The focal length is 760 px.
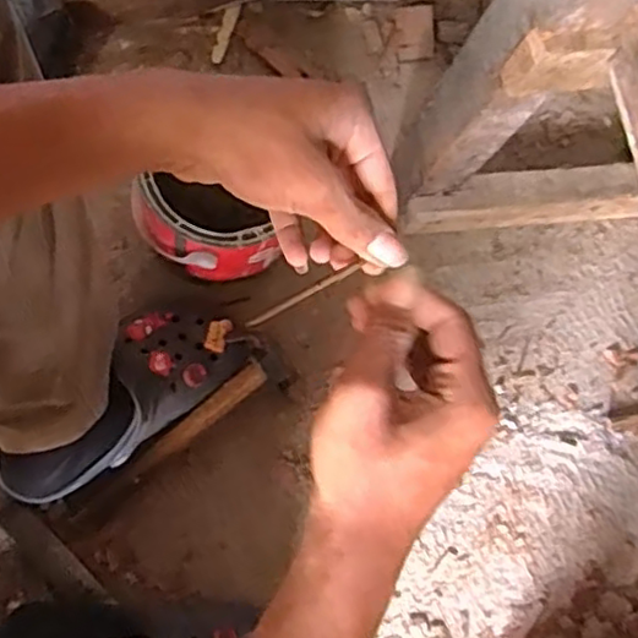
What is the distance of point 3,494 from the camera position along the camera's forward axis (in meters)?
0.666

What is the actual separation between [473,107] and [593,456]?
385mm

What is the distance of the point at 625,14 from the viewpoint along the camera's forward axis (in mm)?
462

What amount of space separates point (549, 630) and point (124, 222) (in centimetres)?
54.6

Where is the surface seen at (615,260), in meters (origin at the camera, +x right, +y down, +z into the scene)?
(0.295, -0.064, 0.830)

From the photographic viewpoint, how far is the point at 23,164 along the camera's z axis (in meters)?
0.295

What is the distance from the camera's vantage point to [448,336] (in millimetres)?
363

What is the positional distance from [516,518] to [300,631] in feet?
1.588

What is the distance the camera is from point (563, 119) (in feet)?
2.785

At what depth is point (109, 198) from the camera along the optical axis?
29.18 inches

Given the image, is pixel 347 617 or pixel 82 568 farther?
pixel 82 568

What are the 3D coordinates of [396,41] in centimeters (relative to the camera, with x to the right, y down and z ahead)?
(8.1, -30.3, 82.0)

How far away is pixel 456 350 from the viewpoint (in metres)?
0.359

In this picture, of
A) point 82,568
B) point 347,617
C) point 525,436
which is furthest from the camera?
point 525,436

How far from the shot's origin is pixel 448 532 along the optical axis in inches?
29.54

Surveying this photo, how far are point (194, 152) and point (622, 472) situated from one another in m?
0.617

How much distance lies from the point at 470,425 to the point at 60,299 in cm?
30.2

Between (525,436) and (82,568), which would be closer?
(82,568)

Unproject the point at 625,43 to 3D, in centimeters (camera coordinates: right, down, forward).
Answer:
(17.8, -16.6, 47.2)

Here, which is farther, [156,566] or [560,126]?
[560,126]

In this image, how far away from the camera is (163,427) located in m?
0.694

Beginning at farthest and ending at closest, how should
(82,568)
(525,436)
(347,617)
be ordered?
(525,436) > (82,568) > (347,617)

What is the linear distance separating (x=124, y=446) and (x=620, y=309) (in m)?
0.512
